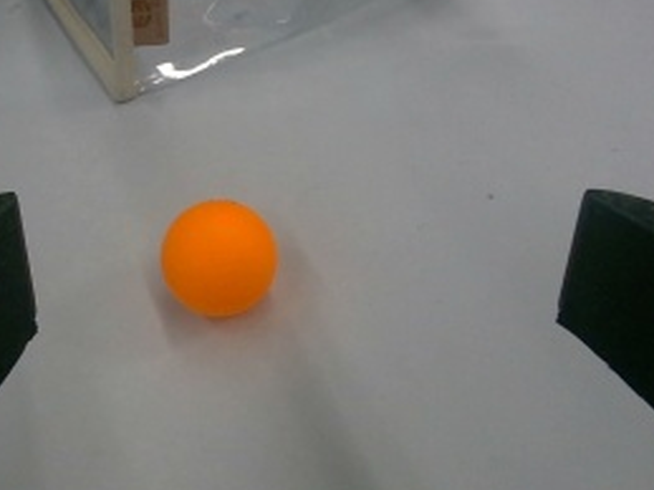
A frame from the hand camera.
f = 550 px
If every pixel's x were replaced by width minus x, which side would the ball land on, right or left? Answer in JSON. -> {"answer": "right"}
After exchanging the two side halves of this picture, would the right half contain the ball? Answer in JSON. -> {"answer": "yes"}
